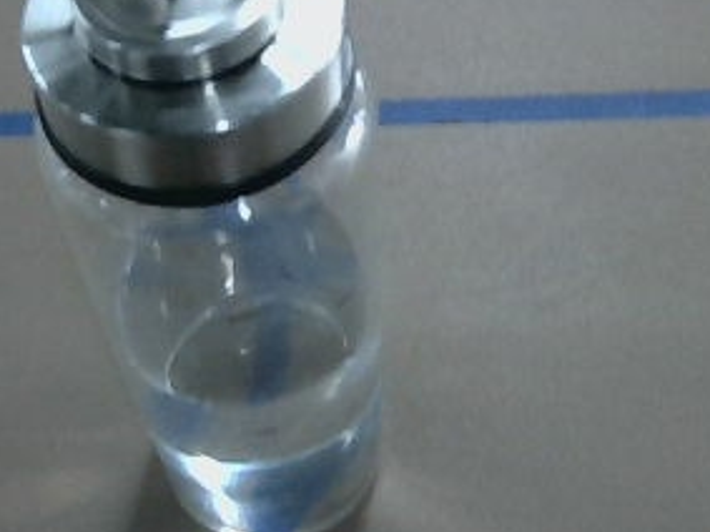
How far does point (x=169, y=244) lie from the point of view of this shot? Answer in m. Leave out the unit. 0.185
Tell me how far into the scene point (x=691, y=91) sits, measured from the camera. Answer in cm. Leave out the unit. 37.6
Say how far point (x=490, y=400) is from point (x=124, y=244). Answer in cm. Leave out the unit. 16.0
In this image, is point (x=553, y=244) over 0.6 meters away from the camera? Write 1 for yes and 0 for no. 0
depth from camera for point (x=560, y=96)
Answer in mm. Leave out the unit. 376
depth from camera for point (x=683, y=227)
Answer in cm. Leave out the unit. 35.1
